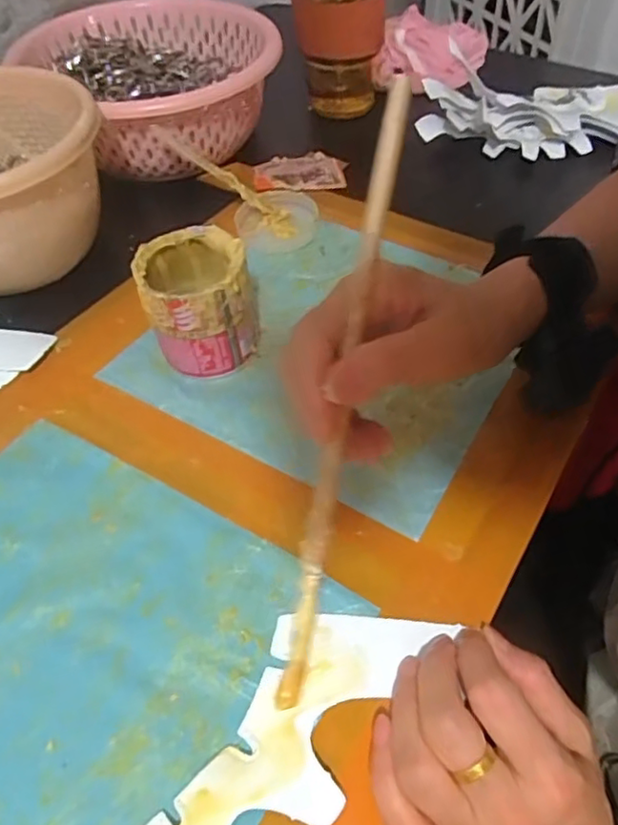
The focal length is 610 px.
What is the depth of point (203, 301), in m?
0.364
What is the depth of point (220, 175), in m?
0.493
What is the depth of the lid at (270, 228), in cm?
50.3
